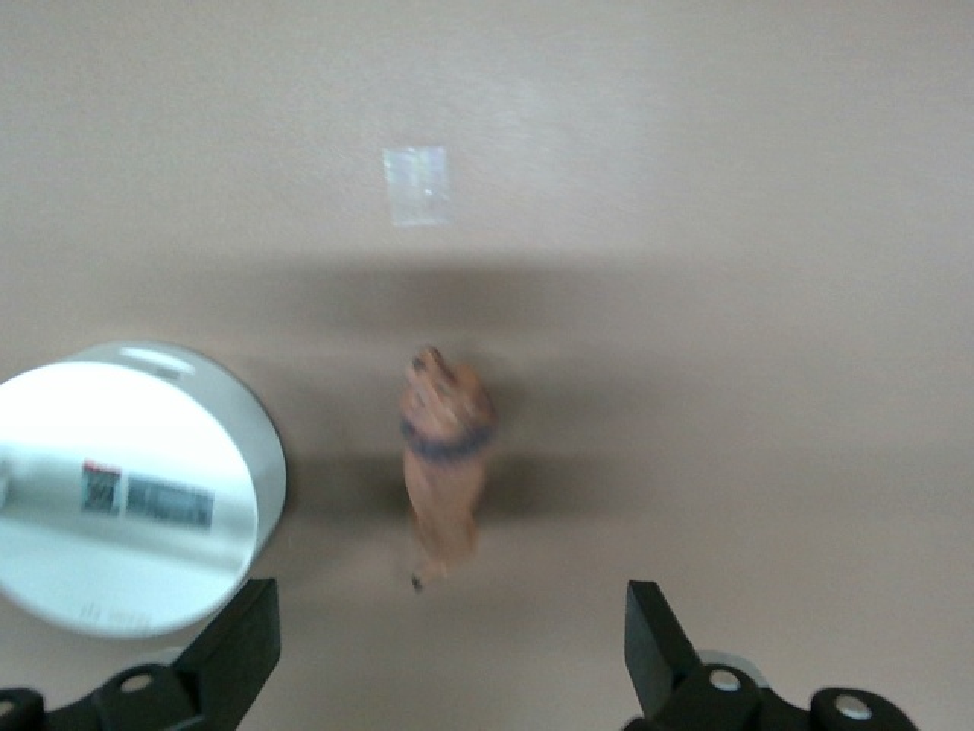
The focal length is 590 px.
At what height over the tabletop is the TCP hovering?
10.7 cm

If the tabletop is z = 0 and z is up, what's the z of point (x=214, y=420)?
3.5 cm

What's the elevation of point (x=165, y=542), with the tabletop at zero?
2.8 cm

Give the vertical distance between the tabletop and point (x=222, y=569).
3.0 cm

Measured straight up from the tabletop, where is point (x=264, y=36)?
0.0 cm

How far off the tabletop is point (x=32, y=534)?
3.4 cm

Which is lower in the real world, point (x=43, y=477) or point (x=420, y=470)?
point (x=43, y=477)

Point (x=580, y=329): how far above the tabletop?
0.0 cm

